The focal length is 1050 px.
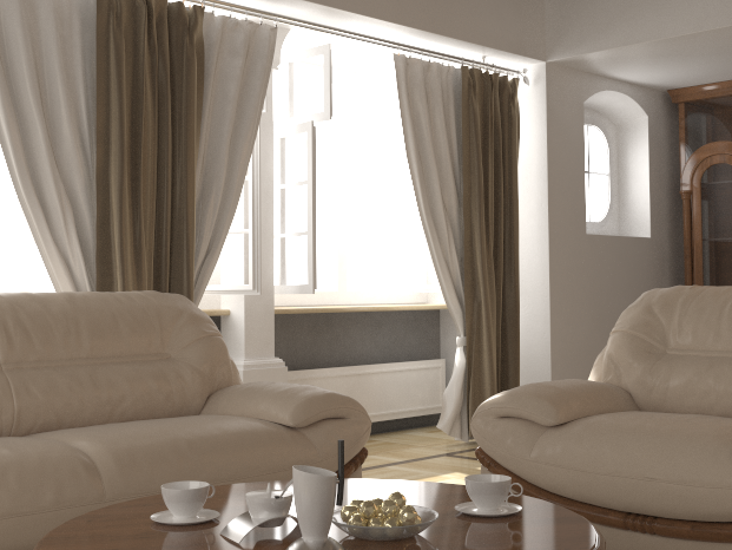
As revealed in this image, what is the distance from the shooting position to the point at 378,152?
6.83 metres

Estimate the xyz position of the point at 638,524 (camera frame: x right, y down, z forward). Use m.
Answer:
(0.81, 0.74, 3.13)

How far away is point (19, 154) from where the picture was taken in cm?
419

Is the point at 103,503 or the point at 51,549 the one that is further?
the point at 103,503

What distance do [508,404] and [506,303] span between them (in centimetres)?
283

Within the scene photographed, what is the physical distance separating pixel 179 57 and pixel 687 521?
9.62 feet

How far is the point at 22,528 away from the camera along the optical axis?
2698 millimetres

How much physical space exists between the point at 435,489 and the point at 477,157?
3664 millimetres

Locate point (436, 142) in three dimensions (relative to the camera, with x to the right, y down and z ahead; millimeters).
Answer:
(408, -766, 6008)

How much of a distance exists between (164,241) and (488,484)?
104 inches

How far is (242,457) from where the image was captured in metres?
3.21

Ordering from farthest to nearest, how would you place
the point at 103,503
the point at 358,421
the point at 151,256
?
1. the point at 151,256
2. the point at 358,421
3. the point at 103,503

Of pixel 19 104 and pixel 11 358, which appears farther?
pixel 19 104

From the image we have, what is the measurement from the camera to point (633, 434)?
3.18 metres

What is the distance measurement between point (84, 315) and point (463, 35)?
123 inches

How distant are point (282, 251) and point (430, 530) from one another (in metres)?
3.71

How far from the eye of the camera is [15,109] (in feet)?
13.9

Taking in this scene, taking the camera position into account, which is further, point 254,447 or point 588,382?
point 588,382

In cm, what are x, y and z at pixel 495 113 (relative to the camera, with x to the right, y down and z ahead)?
(78, -97, 626)

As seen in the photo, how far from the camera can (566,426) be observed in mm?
3379

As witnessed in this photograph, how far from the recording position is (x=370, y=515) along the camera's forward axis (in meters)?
2.11

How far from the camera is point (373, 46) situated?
6002 mm

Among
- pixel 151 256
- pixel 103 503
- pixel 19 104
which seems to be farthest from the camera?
pixel 151 256
